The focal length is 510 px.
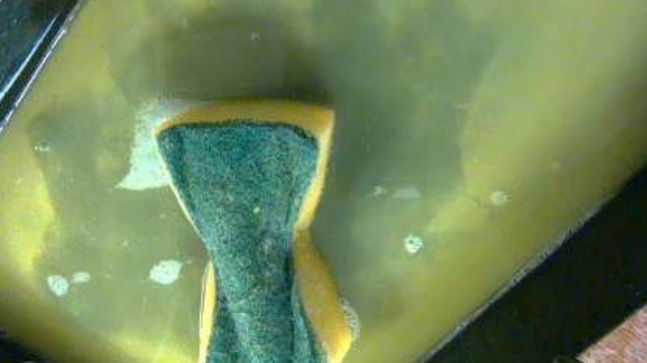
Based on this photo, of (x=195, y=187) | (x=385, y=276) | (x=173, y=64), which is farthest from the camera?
(x=385, y=276)

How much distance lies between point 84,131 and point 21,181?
3.1 centimetres

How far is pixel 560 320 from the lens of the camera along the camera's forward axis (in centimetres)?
15.9

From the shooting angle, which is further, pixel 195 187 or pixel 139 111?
pixel 139 111

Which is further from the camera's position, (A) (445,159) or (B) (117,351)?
(B) (117,351)

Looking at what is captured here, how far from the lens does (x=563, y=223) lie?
0.583ft

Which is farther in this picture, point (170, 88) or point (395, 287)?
point (395, 287)

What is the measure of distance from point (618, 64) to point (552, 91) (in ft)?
0.068

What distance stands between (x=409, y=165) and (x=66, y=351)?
0.494 ft

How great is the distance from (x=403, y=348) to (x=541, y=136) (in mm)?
91

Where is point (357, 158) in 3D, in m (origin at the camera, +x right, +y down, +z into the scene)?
(0.011, -0.008, 0.172)

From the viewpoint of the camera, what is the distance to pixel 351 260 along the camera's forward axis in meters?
0.182

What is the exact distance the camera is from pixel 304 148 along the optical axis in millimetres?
136

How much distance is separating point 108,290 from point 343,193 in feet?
0.314

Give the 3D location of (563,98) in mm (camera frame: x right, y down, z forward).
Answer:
(76, -26, 166)

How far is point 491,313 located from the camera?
0.183 metres

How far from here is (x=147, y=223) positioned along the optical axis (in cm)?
17.7

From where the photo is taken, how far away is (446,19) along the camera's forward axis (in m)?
0.159

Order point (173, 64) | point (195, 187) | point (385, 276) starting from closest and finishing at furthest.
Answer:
point (195, 187) < point (173, 64) < point (385, 276)

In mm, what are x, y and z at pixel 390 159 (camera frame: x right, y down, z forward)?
(22, -7, 172)

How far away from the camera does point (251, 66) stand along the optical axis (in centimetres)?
16.3

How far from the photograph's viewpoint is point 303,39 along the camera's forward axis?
161mm

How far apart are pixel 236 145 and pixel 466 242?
0.091m
